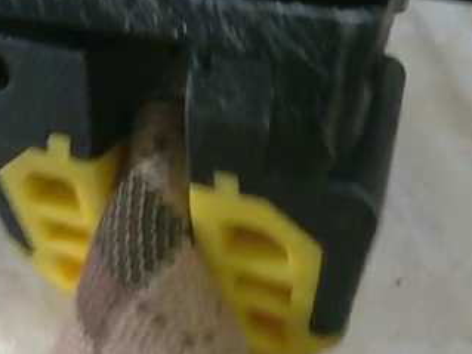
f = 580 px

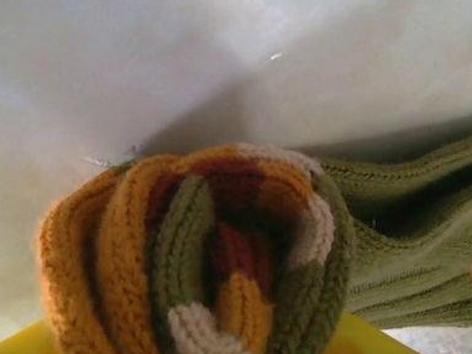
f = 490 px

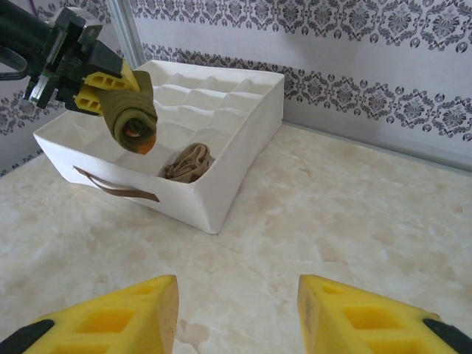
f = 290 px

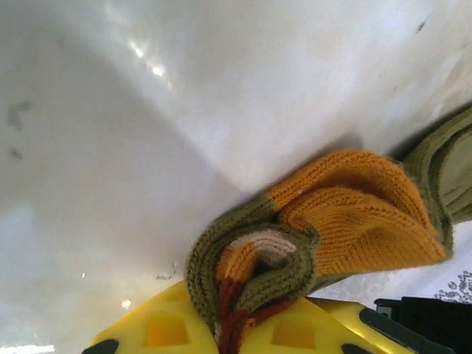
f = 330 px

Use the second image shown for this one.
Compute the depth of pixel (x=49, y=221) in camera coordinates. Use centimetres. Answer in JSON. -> {"result_cm": 7.2}
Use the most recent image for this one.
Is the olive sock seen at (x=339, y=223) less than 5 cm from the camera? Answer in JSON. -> {"result": false}
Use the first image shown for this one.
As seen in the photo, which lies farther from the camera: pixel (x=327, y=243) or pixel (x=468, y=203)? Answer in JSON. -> {"result": "pixel (x=468, y=203)"}
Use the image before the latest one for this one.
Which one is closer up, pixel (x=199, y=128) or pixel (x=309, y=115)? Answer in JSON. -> {"result": "pixel (x=199, y=128)"}
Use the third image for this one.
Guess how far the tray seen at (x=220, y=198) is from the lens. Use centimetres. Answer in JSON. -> {"result_cm": 40.7}
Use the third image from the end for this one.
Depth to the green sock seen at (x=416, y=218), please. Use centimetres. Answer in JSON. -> {"result_cm": 11.6}
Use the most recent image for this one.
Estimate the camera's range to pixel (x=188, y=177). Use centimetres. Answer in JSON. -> {"result_cm": 6.4}
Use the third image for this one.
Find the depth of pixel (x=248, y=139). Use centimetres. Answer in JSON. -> {"result_cm": 46.0}
